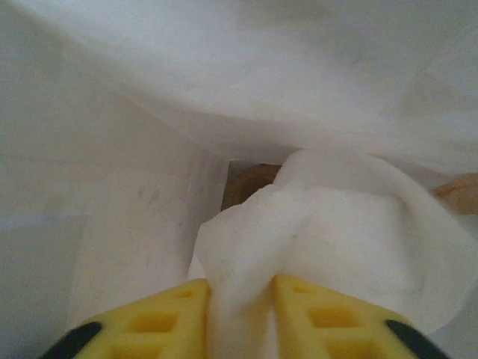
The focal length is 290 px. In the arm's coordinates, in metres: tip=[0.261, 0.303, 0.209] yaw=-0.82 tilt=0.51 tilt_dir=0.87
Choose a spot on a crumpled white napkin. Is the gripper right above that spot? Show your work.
Crumpled white napkin: pixel (336, 255)
Going straight down, the gripper lands at: (243, 290)
Offset right in the picture ≈ 0.029 m
Offset up in the picture ≈ 0.012 m
Picture right, in the arm's axes = (cos(yaw), sin(yaw)) = (cos(-0.82), sin(-0.82)) = (0.682, -0.731)
Picture up, in the arm's axes = (-sin(yaw), cos(yaw)) = (0.731, 0.682)
Move = offset right × picture right + offset up × picture up = 0.029 × (0.682, -0.731) + 0.012 × (0.731, 0.682) = (0.029, -0.013) m
Target = tip + move = (0.261, 0.303) + (0.029, -0.013) = (0.290, 0.290) m
Length of the move = √(0.029² + (-0.013)²) = 0.032 m
Lined up (within 0.02 m)? 0.032 ≥ 0.02, so no
